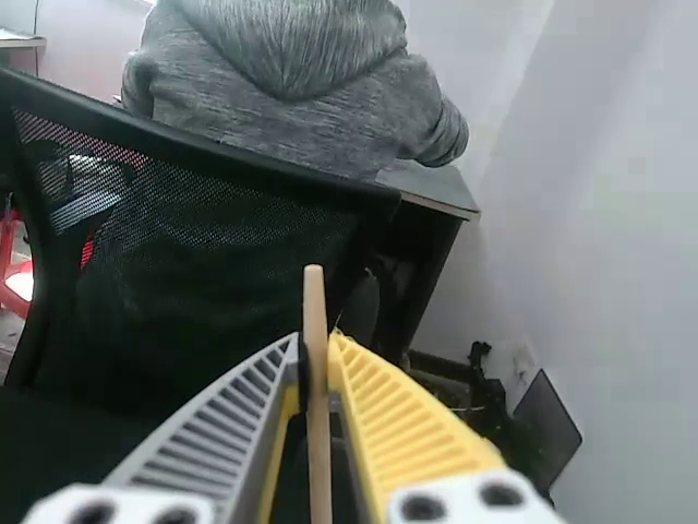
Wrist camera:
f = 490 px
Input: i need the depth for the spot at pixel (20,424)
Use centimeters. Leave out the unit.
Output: 40.3
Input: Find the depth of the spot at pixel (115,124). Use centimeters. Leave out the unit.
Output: 49.7
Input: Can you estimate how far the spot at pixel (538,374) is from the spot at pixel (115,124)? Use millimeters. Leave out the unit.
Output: 1154
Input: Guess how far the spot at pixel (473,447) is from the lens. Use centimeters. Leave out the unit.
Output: 8.8
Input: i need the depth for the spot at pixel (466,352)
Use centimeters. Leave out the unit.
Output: 161.8
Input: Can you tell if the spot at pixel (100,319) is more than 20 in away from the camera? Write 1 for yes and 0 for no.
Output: 1
